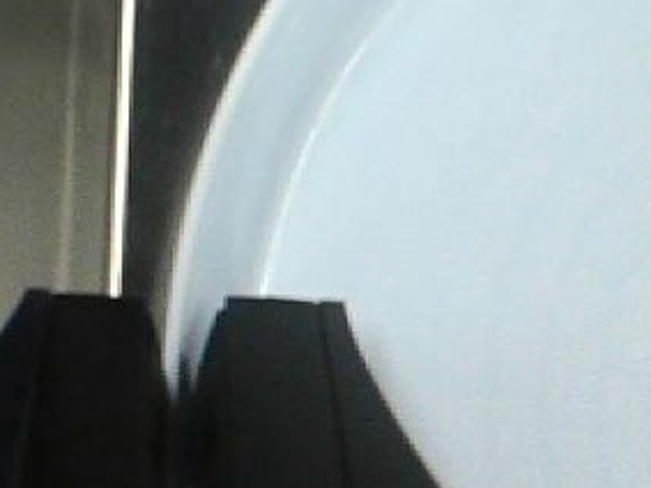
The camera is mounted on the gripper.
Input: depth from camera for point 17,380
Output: The camera is 9.9 cm from point 17,380.
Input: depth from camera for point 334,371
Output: The camera is 11.0 cm from point 334,371.
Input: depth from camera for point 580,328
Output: The camera is 16.2 cm from point 580,328.
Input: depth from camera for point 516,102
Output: The camera is 16.5 cm from point 516,102.
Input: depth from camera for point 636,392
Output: The camera is 16.3 cm from point 636,392.
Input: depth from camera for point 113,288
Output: The camera is 15.8 cm from point 113,288.
